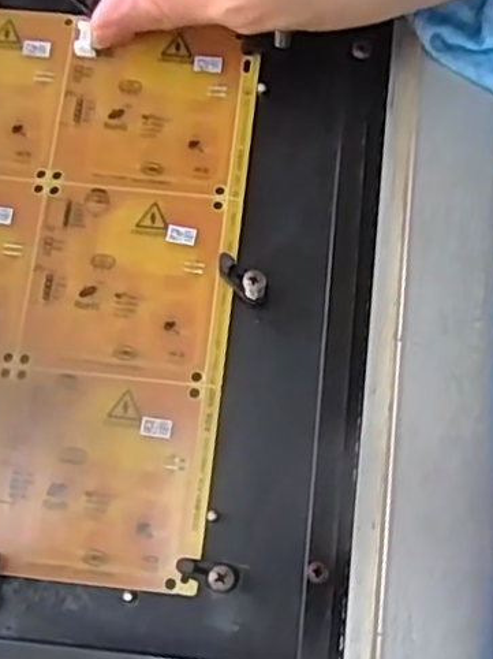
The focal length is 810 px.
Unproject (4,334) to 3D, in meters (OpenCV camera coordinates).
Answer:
(-0.086, 0.002, 0.289)

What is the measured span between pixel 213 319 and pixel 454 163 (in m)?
0.102

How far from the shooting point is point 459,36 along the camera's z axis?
303mm

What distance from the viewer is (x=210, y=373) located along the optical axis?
28.5 cm

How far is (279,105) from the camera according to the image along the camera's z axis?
0.315 meters

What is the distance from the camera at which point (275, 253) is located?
0.296 meters

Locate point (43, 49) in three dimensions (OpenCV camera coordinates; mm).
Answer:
(-78, -106, 323)

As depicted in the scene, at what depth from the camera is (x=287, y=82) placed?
315mm

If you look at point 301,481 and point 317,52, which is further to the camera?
point 317,52

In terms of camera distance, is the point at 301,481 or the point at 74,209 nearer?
the point at 301,481

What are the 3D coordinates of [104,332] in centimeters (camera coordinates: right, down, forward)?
(-5.0, 0.2, 28.9)

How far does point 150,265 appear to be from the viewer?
0.296m

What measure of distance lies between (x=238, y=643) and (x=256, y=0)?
0.693 ft

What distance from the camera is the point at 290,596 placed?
26.2cm

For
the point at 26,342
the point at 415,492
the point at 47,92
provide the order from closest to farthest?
1. the point at 415,492
2. the point at 26,342
3. the point at 47,92

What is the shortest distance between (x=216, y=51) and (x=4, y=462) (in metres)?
0.173

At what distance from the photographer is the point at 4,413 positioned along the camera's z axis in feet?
0.923

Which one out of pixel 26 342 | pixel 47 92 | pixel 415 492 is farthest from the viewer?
pixel 47 92

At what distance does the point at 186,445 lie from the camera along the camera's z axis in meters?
0.277

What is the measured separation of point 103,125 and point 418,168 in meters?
0.119

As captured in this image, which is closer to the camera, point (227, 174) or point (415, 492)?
point (415, 492)

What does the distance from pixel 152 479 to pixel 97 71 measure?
15.8 cm
